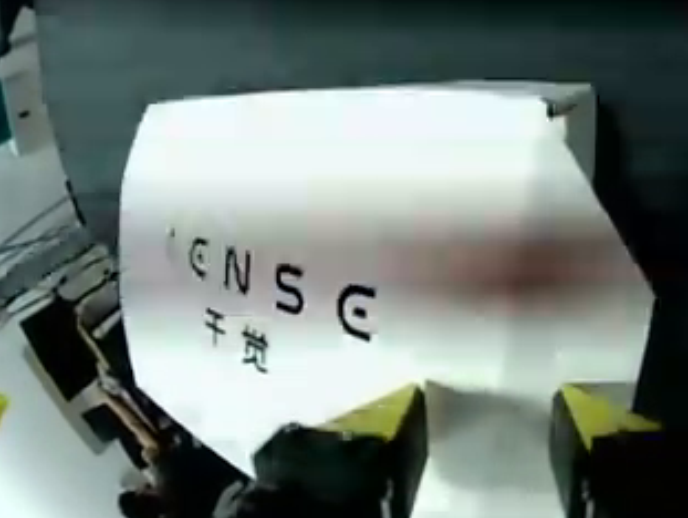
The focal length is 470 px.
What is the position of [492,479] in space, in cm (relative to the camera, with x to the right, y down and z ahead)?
(3.7, 6.3, 11.5)

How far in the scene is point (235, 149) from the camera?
178 mm

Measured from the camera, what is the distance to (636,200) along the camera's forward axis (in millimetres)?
121

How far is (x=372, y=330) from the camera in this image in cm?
14.1

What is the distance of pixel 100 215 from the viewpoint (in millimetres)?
524

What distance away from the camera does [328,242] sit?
0.485 feet

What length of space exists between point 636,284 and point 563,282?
1.8cm

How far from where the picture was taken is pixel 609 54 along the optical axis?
0.346 feet

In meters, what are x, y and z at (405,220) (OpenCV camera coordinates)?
(0.017, -0.011, 0.126)

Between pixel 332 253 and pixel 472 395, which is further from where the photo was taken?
pixel 332 253

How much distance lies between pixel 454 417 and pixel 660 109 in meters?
0.105

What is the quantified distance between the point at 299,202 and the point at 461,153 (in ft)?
0.204

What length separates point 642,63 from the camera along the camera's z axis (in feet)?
0.329

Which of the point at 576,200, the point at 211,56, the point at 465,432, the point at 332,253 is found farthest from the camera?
the point at 211,56

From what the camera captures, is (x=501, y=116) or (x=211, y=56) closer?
(x=501, y=116)

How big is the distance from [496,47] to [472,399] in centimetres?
10.5

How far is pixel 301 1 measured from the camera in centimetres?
17.1

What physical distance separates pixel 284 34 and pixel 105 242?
0.485 m

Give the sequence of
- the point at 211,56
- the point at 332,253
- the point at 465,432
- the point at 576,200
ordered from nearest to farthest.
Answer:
the point at 576,200 < the point at 465,432 < the point at 332,253 < the point at 211,56

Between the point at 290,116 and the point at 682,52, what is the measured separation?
0.411 feet

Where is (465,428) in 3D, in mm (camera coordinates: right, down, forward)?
(30, 46, 116)

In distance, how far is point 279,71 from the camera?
0.198 metres

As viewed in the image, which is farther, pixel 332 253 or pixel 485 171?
pixel 332 253
